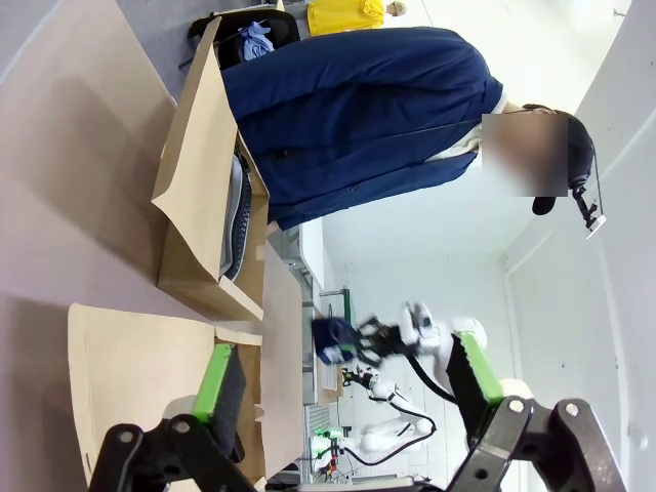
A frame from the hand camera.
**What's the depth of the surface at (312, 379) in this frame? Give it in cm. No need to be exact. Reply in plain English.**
Looking through the camera, the surface at (312, 379) is about 204 cm away.

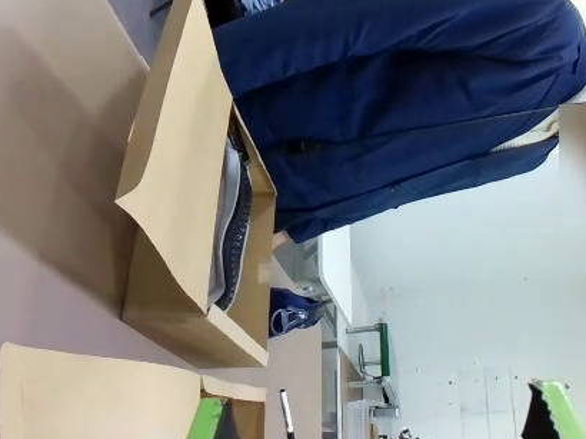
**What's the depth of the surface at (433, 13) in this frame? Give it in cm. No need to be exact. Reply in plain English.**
Looking through the camera, the surface at (433, 13) is about 59 cm away.

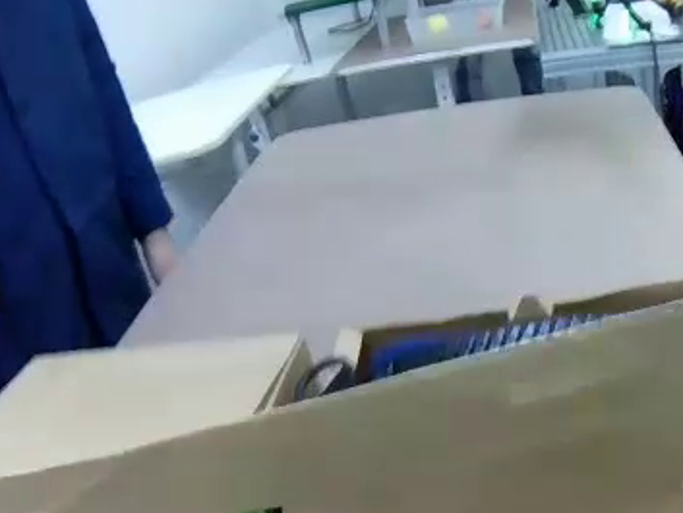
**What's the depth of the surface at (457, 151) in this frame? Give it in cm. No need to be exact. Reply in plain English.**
Looking through the camera, the surface at (457, 151) is about 90 cm away.

